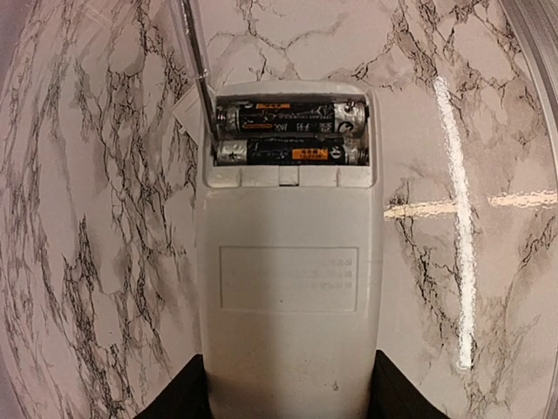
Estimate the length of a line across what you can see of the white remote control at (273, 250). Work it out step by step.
Physical size: about 5.1 cm
Edge pixels: (197, 250), (381, 250)
Apparent size = 381 - 197 = 184 px
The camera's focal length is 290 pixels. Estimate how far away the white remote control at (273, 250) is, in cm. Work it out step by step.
Distance = focal length * physical size / apparent size = 290 * 5.1 / 184 = 8.0 cm
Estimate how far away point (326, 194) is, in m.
0.079
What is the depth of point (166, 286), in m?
0.204
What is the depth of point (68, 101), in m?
0.254
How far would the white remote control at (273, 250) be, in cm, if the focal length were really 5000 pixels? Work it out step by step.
Distance = focal length * physical size / apparent size = 5000 * 5.1 / 184 = 138.6 cm
